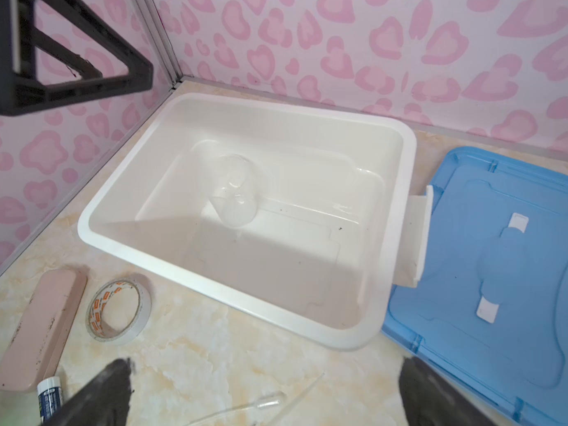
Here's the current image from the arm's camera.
Is the claim 'the tape roll is not on the left side of the photo' correct? Answer: no
Seen from the camera, would moving leftward make the gripper's sideways miss of the tape roll worse? Answer: no
